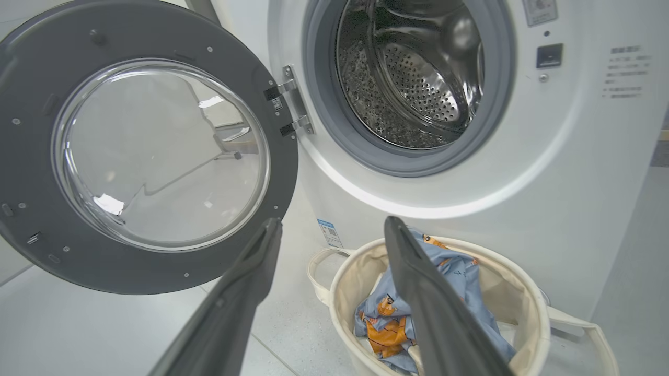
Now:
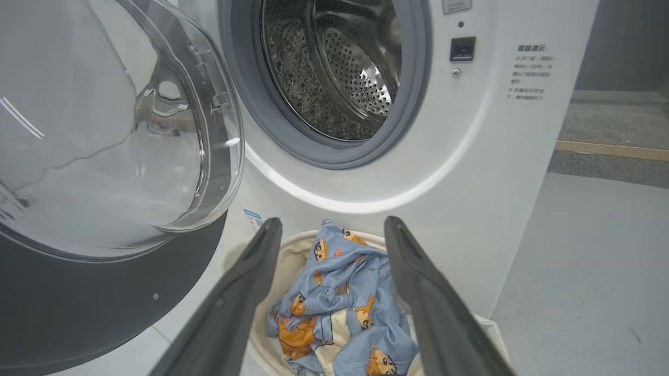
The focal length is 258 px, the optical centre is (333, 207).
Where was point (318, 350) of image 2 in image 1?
[410, 349]
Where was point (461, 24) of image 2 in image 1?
[547, 33]
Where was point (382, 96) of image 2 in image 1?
[446, 101]
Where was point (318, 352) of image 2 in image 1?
[411, 351]
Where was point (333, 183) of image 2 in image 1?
[409, 191]
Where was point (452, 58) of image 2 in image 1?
[539, 65]
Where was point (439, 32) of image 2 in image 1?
[524, 42]
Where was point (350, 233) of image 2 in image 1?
[430, 238]
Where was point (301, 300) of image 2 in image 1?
[389, 301]
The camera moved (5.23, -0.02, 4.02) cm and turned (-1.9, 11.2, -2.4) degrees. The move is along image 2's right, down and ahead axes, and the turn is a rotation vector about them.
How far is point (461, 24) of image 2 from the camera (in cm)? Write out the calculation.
In image 1: (547, 33)
Lens distortion: too large to triangulate
Estimated depth: about 25.9 cm
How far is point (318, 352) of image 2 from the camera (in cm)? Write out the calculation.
In image 1: (411, 351)
Lens distortion: small
Corrected for the turn = (411, 351) rotated by (1.9, -11.2, 2.4) degrees = (352, 337)
Parallax in x = 352 - 318 = 34 px
Pixels from centre = 352 - 333 = 19 px
Depth = (focal length * move right - pixels from centre * move ahead) / parallax = (258 * 5.23 - 19 * 4.02) / 34 = (1349.34 - 76.38) / 34 = 1272.96 / 34 = 37.4 cm
